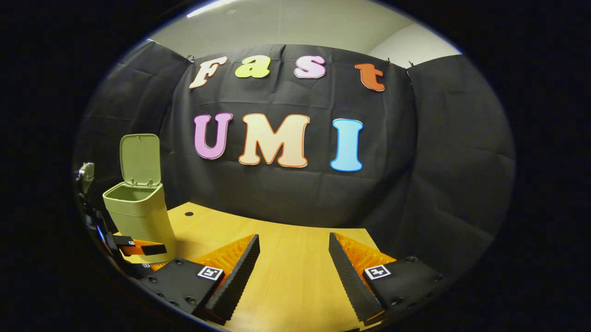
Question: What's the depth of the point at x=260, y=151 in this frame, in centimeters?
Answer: 74.3 centimeters.

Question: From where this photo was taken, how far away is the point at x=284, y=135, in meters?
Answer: 0.721 meters.

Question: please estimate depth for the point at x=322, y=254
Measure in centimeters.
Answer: 52.5 centimeters.

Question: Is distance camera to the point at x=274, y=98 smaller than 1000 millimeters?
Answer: Yes.

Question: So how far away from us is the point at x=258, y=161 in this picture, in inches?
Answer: 29.4 inches.

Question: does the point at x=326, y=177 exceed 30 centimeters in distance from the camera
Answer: Yes.

